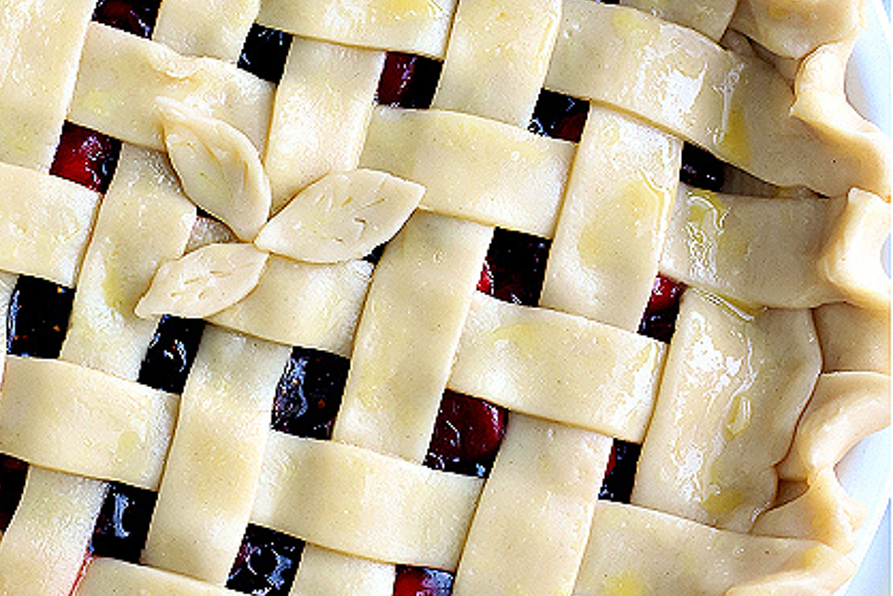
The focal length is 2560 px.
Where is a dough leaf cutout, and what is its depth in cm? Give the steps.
Position in the image: (342, 216)
Opposite edges: (257, 246), (421, 189)
Apparent size = sqrt((421 - 257)^2 + (246 - 189)^2) = 174 px
Real size ≈ 3.5 cm
Distance = focal length * real size / apparent size = 2560 * 3.5 / 174 = 51.5 cm
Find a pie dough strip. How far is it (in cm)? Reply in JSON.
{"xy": [295, 154], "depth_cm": 51.7}
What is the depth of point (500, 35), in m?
0.52
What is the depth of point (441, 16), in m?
0.52
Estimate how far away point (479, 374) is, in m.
0.51
